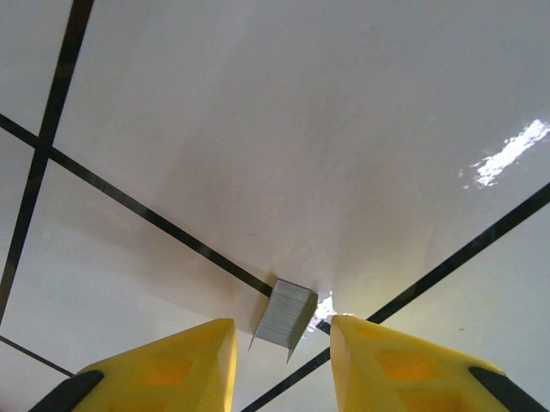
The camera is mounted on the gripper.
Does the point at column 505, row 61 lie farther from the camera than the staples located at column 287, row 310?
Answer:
No
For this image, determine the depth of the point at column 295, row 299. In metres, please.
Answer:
About 0.099 metres
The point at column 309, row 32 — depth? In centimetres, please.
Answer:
About 6.4 centimetres
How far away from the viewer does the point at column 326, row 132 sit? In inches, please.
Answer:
About 2.9 inches
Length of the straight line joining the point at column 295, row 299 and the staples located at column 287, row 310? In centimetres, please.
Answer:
About 0.5 centimetres
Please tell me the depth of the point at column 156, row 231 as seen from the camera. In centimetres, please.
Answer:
About 9.5 centimetres
